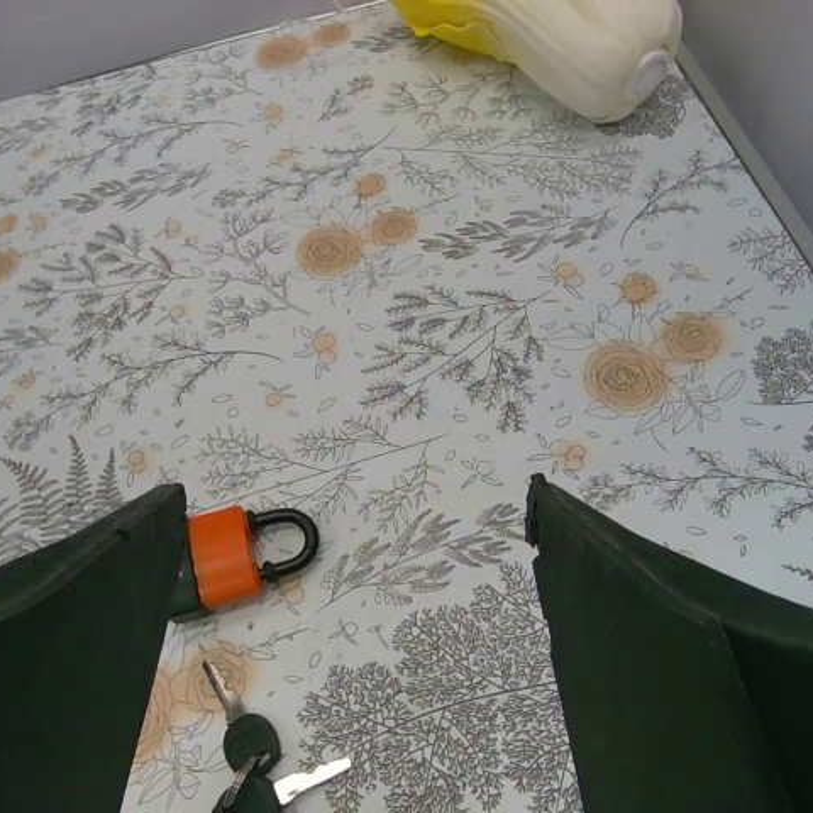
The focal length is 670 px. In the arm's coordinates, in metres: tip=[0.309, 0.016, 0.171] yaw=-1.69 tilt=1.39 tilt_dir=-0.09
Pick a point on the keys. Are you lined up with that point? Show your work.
Keys: pixel (246, 757)
Going straight down, the gripper lands at: (416, 638)
Offset right in the picture ≈ -0.070 m
Offset up in the picture ≈ -0.047 m
Picture right, in the arm's axes = (cos(yaw), sin(yaw)) = (cos(-1.69), sin(-1.69)) = (-0.119, -0.993)
Picture up, in the arm's axes = (-sin(yaw), cos(yaw)) = (0.993, -0.119)
Move = offset right × picture right + offset up × picture up = -0.070 × (-0.119, -0.993) + (-0.047) × (0.993, -0.119) = (-0.038, 0.075) m
New position = tip + move = (0.309, 0.016) + (-0.038, 0.075) = (0.271, 0.091) m
Length of the move = √((-0.038)² + 0.075²) = 0.084 m
Lined up (within 0.02 m)? 0.084 ≥ 0.02, so no
